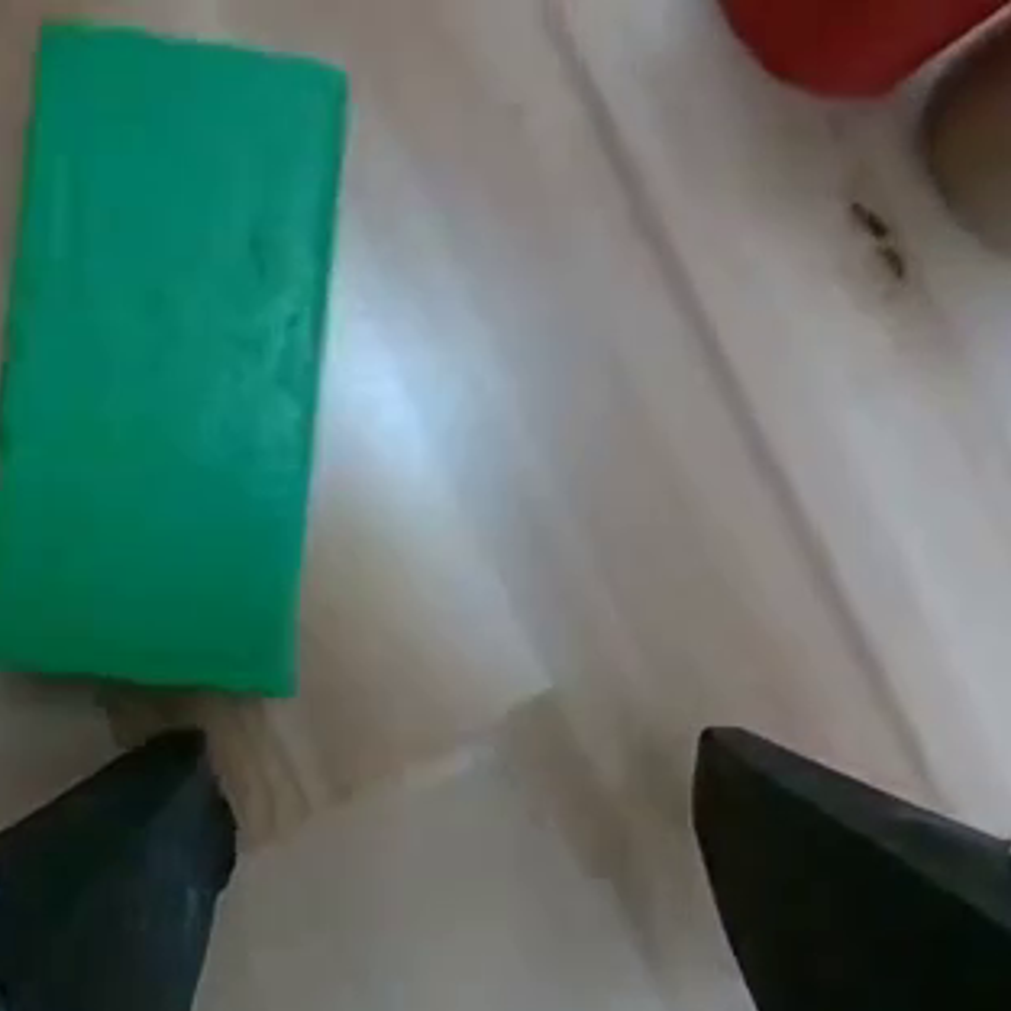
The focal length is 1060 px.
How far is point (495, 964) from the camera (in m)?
0.116
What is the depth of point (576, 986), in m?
0.117
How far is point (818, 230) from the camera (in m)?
0.123
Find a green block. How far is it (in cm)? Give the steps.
Location: (153, 421)
Edges: (9, 345), (317, 373)
Span in pixels = √((317 - 9)² + (373 - 345)²) = 309 px
Physical span ≈ 2.9 cm
Distance from the camera = focal length · physical span / span in pixels = 1060 · 2.9 / 309 = 9.9 cm
